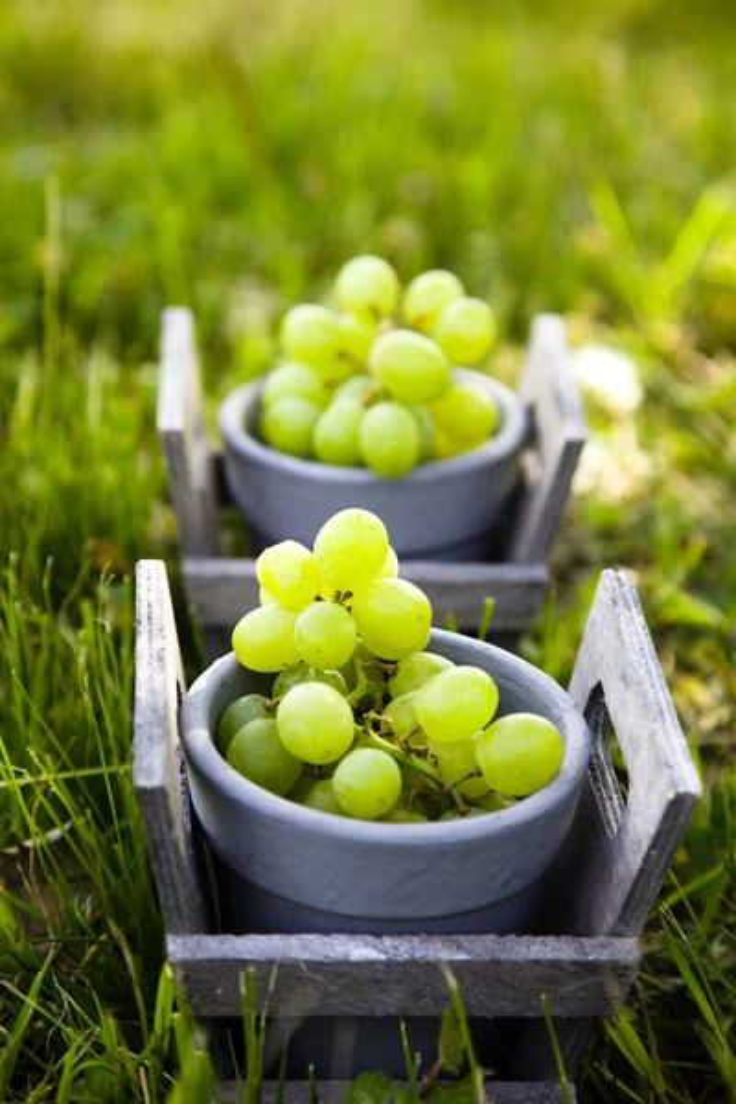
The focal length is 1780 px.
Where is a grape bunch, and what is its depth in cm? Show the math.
Pixel: (368, 694)
Opposite edges: (258, 576), (501, 808)
Span in the image = sqrt((501 - 258)^2 + (808 - 576)^2) = 336 px
True span: about 9.5 cm
Distance from the camera = focal length * true span / span in the image = 1780 * 9.5 / 336 = 50.3 cm
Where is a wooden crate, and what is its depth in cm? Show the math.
Pixel: (411, 965)
Opposite edges: (162, 887), (670, 854)
Span in the image = sqrt((670 - 162)^2 + (887 - 854)^2) = 509 px
True span: about 14.1 cm
Distance from the camera = focal length * true span / span in the image = 1780 * 14.1 / 509 = 49.3 cm
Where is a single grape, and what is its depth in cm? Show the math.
Pixel: (519, 755)
Opposite edges: (483, 771), (560, 736)
Span in the image = sqrt((560 - 483)^2 + (771 - 736)^2) = 85 px
True span: about 2.3 cm
Distance from the camera = focal length * true span / span in the image = 1780 * 2.3 / 85 = 48.2 cm
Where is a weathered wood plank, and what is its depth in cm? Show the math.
Pixel: (407, 972)
Opposite edges: (175, 968), (635, 972)
Span in the image = sqrt((635 - 175)^2 + (972 - 968)^2) = 460 px
True span: about 12.7 cm
Distance from the camera = focal length * true span / span in the image = 1780 * 12.7 / 460 = 49.1 cm
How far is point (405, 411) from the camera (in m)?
0.664
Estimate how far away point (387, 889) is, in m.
0.480
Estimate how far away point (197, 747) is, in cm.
48.8
